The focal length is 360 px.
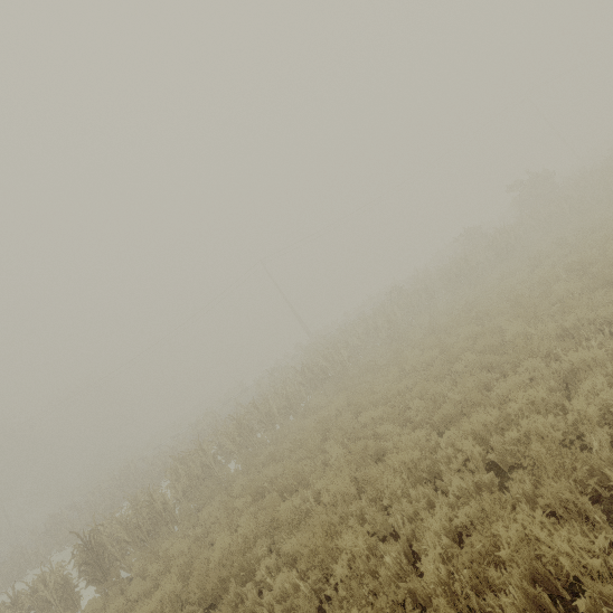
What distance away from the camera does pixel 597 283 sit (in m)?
9.21

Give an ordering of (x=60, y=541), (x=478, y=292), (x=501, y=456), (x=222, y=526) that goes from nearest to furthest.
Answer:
(x=501, y=456), (x=222, y=526), (x=478, y=292), (x=60, y=541)

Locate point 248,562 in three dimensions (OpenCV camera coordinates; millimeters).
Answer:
(-1078, 4716, 6584)

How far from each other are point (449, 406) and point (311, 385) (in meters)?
10.8

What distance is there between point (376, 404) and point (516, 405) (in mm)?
5337

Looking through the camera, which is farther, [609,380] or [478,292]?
[478,292]

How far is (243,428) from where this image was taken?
48.0ft

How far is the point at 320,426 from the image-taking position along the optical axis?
10.8 metres

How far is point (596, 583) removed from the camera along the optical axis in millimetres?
3263

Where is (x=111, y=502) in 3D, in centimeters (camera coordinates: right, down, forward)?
(-1198, 1205, 2135)

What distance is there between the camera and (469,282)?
1967 centimetres

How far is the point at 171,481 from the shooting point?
13.0 m

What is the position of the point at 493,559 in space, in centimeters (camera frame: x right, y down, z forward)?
(206, 282, 413)

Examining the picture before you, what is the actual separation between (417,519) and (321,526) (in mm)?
1627

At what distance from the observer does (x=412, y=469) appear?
6.31 m

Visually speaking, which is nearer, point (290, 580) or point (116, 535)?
point (290, 580)

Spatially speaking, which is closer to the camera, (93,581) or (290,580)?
(290,580)

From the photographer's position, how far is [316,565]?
18.4ft

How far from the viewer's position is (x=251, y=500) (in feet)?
30.0

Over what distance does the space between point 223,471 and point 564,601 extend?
36.4 feet

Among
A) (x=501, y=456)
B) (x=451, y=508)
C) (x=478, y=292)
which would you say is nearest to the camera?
(x=451, y=508)
